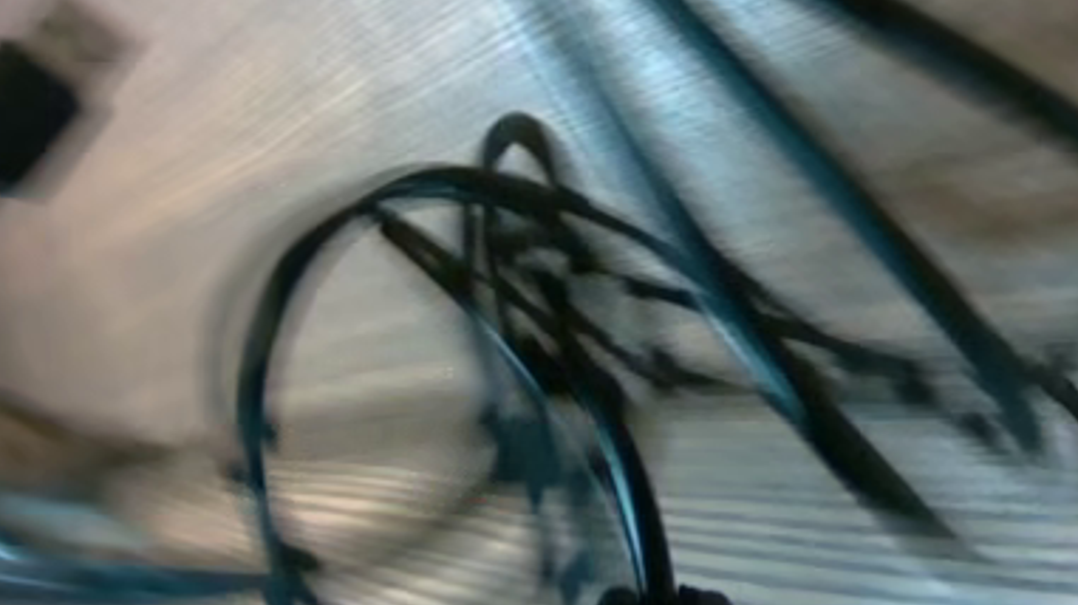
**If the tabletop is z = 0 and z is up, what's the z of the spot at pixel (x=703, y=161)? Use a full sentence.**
Measured up from the tabletop, the spot at pixel (x=703, y=161) is at 0.0 centimetres.

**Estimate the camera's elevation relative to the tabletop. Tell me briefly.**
The camera is 16.8 centimetres above the tabletop.

